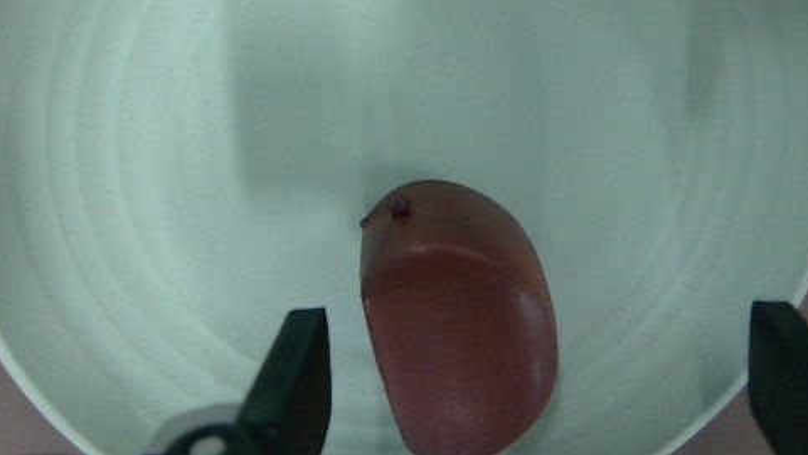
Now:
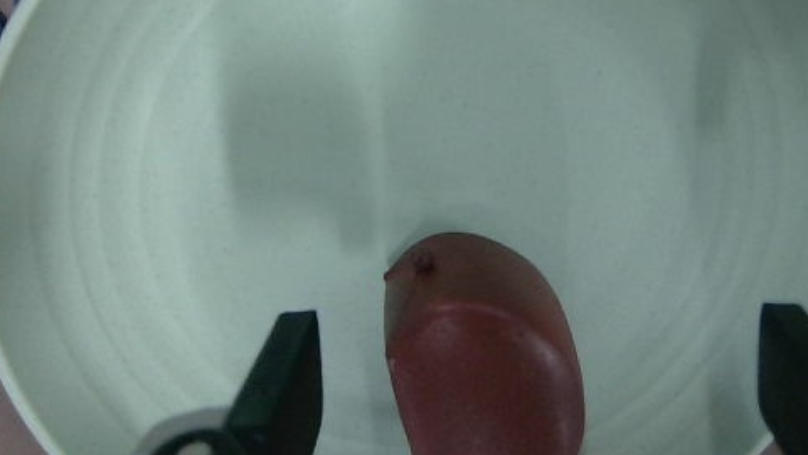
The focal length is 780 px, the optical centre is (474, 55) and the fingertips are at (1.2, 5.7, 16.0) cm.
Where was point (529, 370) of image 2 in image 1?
[504, 312]
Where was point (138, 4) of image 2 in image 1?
out of view
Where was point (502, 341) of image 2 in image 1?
[478, 284]
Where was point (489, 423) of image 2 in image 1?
[463, 366]
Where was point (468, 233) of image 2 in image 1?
[446, 181]
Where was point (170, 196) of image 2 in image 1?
[148, 141]
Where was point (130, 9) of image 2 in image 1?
out of view
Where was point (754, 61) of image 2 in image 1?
[733, 24]
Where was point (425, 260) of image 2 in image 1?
[401, 204]
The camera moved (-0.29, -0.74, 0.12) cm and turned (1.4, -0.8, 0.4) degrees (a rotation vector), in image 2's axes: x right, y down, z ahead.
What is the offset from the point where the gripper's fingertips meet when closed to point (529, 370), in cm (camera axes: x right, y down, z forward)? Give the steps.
In image 1: (504, 312)
Lens distortion: small
With the camera's turn undone = (504, 312) rotated by (-1.4, 0.8, -0.4) degrees = (517, 333)
Disparity in y = 333 - 370 = -37 px
Pixels from centre = 333 - 55 = 278 px
Depth = (focal length · move down - pixels from centre · move ahead) / disparity = (780 · (-0.74) - 278 · 0.12) / (-37) = (-577.2 - 33.36) / (-37) = -610.56 / (-37) = 16.5 cm
Right of the camera = (x - centre x) · depth / focal length = (529 - 474) · 16.5 / 780 = 1.2 cm
Down from the camera = (y - centre y) · depth / focal length = (370 - 55) · 16.5 / 780 = 6.7 cm
From the fingertips = (right, down, depth) - fingertips = (1.2, 6.7, 16.5) - (1.2, 5.7, 16.0) = (0.0, 1.0, 0.5) cm
Is that point where the fingertips would close? yes
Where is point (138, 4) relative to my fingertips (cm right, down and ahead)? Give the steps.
In image 1: out of view, so can't triangulate
Estimated depth ≈ 16.2 cm
Right of the camera = (x - centre x) · depth / focal length = (138 - 474) · 16.2 / 780 = -7.0 cm
Down from the camera = (y - centre y) · depth / focal length = (4 - 55) · 16.2 / 780 = -1.1 cm
From the fingertips = (right, down, depth) - fingertips = (-7.0, -1.1, 16.2) - (1.2, 5.7, 16.0) = (-8.2, -6.8, 0.2) cm
Is that point where the fingertips would close? no
